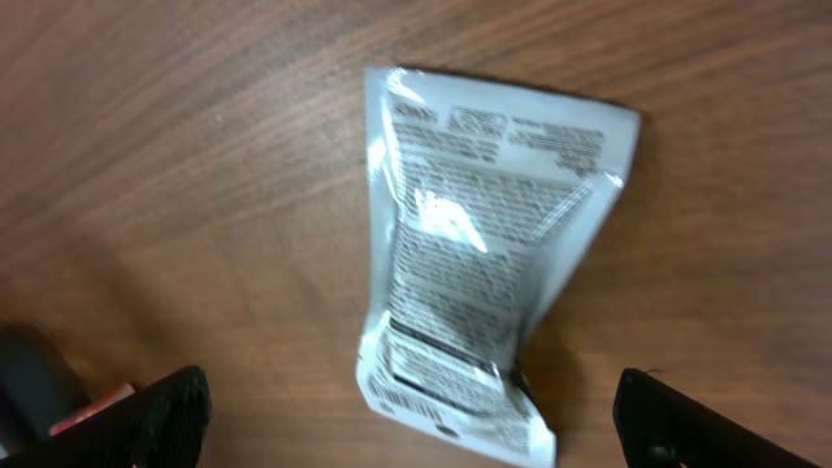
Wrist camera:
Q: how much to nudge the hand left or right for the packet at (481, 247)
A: right by 0.020 meters
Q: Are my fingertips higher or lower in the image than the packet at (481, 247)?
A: lower
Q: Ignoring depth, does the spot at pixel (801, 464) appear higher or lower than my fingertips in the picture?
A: lower
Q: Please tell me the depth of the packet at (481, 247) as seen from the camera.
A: 0.125 meters
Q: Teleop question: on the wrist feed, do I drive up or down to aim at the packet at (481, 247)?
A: up
